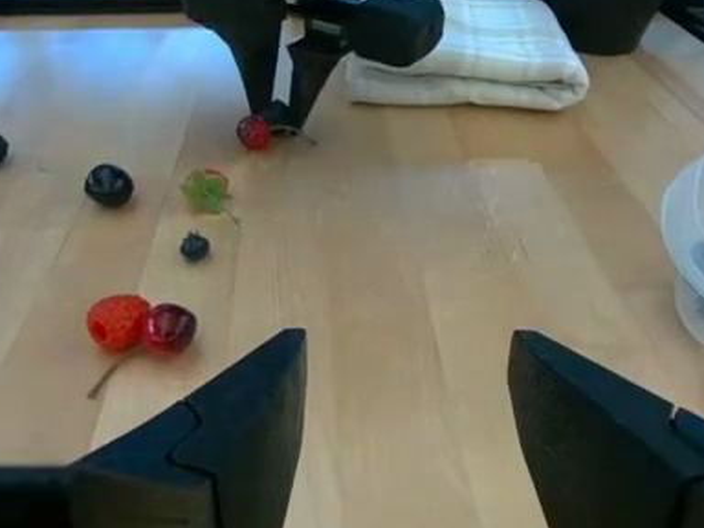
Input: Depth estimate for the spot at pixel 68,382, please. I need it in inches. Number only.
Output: 9.6
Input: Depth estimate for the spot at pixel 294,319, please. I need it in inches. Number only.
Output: 10.8
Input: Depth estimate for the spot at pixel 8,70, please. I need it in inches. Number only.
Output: 19.0
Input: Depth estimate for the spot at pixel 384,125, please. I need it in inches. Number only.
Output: 16.5
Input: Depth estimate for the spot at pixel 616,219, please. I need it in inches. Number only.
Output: 13.3
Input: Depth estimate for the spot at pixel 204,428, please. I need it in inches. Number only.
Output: 2.7
